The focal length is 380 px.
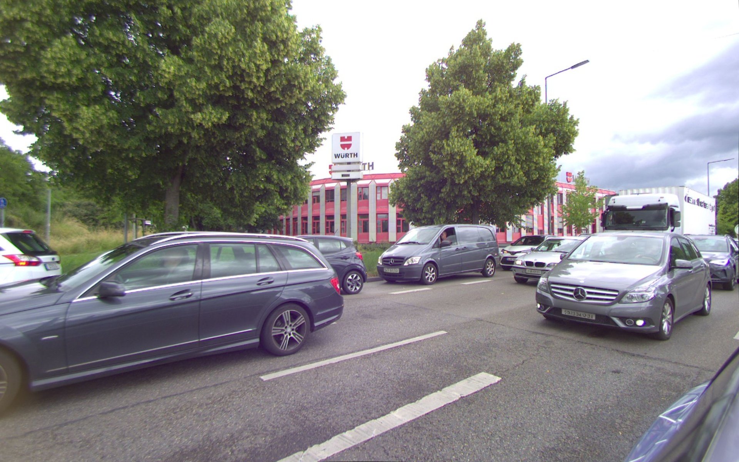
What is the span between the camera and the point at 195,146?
10.3 m

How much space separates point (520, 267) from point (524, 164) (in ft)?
24.6

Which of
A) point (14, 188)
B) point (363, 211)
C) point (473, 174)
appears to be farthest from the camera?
point (363, 211)

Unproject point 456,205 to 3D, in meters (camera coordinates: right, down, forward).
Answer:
(4.80, -1.07, 19.85)

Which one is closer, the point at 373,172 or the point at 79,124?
the point at 79,124

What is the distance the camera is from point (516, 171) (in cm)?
1685

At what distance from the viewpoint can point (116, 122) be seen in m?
9.35

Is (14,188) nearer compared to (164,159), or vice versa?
(164,159)

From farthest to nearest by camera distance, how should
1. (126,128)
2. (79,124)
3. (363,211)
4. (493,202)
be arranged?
1. (363,211)
2. (493,202)
3. (126,128)
4. (79,124)

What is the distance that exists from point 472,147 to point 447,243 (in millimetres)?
6327

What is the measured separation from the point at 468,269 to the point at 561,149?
10600 mm

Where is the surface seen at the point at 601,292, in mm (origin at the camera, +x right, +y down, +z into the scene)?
(3443, 919, 5562)

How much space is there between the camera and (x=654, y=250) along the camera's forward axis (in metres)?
6.87

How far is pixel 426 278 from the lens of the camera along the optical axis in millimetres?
11329

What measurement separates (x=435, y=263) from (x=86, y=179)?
10.6 meters

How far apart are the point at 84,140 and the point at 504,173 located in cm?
1512

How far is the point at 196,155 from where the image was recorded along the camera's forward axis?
1003cm

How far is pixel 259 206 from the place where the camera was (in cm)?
1501

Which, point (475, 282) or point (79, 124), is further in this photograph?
point (475, 282)

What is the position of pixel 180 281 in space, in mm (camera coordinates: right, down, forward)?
(-1908, 550, 3957)

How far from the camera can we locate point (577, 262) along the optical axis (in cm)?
643

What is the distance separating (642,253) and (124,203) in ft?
42.6

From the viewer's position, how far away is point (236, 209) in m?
14.9
